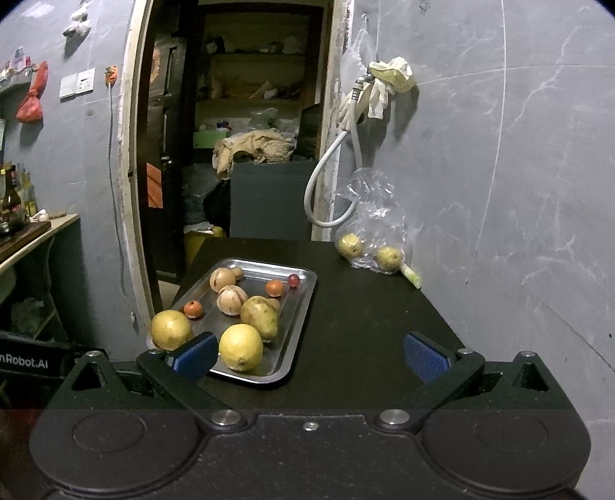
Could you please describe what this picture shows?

A robot gripper faces a dark table in a grey-walled room, with assorted round produce on and around a metal tray, a clear plastic bag near the wall, and an open doorway to cluttered shelves behind.

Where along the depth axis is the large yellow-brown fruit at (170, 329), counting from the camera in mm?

326

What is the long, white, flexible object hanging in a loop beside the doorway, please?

A hose

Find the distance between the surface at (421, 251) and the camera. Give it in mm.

579

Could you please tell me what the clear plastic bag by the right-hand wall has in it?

Round yellowish fruits

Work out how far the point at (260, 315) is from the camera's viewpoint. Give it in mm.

380

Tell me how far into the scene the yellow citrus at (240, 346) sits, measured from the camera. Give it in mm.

315

